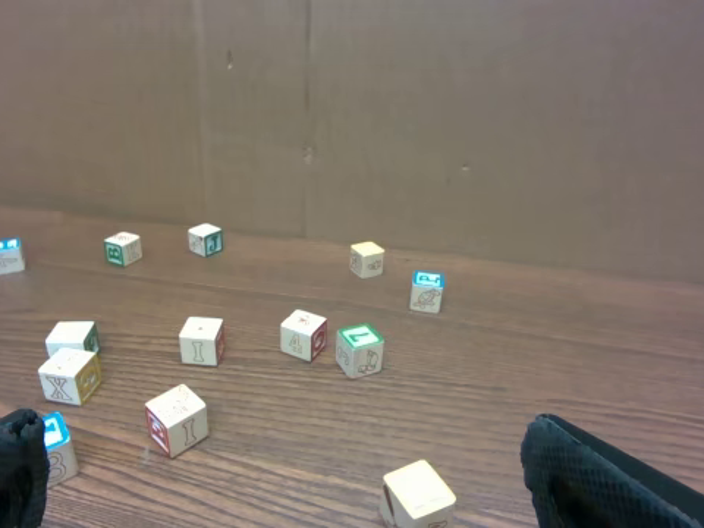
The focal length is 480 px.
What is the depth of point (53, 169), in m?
0.725
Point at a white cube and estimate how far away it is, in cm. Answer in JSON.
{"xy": [178, 424], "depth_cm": 30.8}
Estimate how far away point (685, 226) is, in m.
0.514
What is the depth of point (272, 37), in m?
0.546
